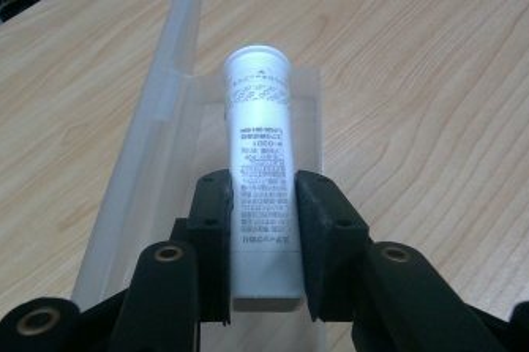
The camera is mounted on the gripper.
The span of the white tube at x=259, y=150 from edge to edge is 1.9cm.
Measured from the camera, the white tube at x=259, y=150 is 10.4cm away.
